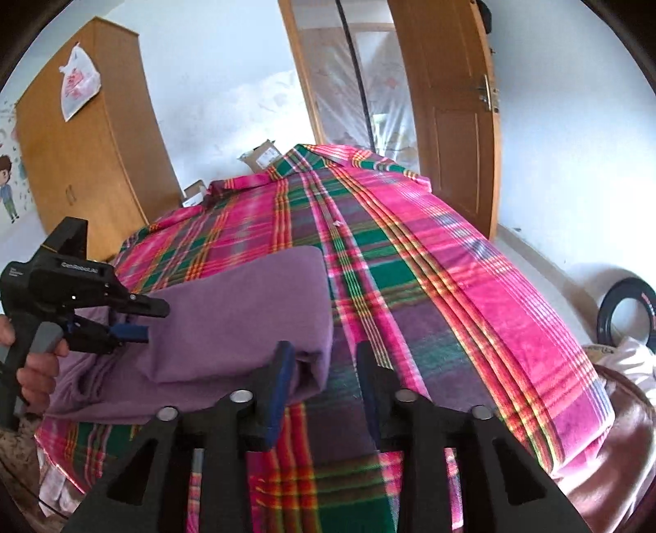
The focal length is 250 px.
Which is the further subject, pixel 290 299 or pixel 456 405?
pixel 290 299

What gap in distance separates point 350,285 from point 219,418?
0.592 ft

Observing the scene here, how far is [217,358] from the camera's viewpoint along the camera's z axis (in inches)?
6.39

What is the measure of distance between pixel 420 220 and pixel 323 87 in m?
1.72

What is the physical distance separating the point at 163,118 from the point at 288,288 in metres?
1.72

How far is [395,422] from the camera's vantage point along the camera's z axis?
68 mm

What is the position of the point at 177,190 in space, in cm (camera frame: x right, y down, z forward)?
(-97.2, -59.9, 136.5)

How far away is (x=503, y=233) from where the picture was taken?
1288mm

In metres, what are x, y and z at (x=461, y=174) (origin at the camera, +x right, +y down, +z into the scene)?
(0.780, -0.625, 1.223)

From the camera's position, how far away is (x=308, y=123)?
4.405 ft

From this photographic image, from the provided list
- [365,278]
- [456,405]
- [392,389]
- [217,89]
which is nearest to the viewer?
[392,389]

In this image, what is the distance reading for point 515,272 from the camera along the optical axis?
0.19m

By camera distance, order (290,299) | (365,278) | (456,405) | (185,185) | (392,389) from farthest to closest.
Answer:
(185,185)
(365,278)
(290,299)
(456,405)
(392,389)

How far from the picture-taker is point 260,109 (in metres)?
1.24

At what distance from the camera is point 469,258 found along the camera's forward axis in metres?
0.22

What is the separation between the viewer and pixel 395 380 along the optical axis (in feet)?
0.28

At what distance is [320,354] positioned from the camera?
0.486 ft

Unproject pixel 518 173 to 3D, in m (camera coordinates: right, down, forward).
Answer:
(1.059, -0.602, 1.009)

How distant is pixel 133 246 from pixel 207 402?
0.64m

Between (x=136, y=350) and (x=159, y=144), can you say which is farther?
(x=159, y=144)

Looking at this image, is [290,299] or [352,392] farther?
[290,299]

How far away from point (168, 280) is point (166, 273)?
0.04m

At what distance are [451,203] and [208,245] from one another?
1557 mm
